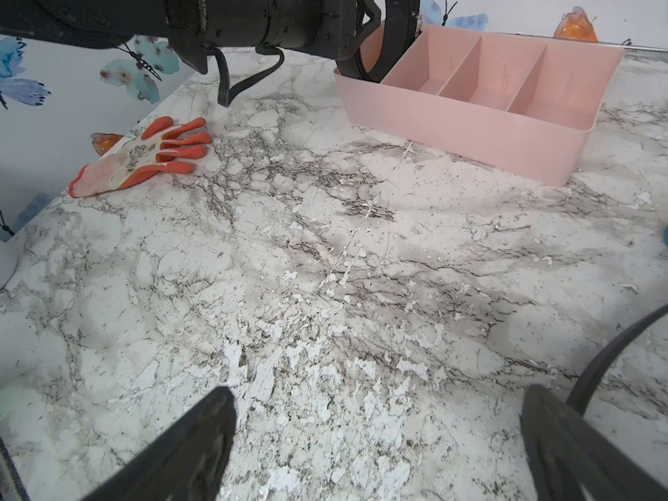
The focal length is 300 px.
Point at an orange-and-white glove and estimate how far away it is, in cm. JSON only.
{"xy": [147, 160], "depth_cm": 45.1}
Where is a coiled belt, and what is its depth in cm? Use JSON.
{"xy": [396, 27], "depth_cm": 34.5}
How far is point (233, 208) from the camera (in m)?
0.391
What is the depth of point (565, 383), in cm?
22.3
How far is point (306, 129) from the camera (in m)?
0.438
